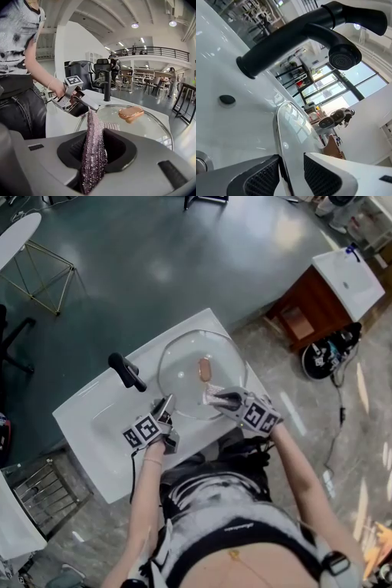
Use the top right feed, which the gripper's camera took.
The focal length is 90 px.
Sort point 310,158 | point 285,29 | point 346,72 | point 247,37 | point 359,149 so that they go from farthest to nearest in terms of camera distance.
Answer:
1. point 346,72
2. point 359,149
3. point 247,37
4. point 285,29
5. point 310,158

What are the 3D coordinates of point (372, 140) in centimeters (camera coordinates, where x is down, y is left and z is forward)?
(146.1, -291.0, 243.1)

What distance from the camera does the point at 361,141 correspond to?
8.577 feet

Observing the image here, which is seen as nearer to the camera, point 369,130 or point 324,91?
point 369,130

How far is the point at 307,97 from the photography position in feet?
16.57

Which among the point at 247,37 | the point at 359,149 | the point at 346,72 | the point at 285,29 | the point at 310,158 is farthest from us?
the point at 346,72

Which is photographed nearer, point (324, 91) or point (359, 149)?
point (359, 149)

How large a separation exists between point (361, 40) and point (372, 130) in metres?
5.33

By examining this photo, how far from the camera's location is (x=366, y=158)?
2.24 meters

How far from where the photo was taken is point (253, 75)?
14.2cm

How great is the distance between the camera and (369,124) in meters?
2.76

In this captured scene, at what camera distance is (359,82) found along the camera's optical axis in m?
4.08

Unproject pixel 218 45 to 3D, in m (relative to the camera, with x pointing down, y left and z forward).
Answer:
(-0.081, 0.110, 0.100)

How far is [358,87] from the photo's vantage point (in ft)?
13.02

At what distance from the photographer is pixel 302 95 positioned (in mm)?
5230

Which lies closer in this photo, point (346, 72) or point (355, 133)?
point (355, 133)

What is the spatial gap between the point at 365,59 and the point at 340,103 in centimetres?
330.9

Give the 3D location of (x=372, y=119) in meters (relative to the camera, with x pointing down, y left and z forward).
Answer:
(0.733, -3.056, 2.789)

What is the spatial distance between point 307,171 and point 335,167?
0.121ft

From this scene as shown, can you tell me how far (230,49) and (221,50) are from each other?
0.02m

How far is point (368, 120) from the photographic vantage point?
2828 mm

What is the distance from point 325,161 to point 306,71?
179.4 centimetres

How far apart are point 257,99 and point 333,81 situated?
5319 millimetres
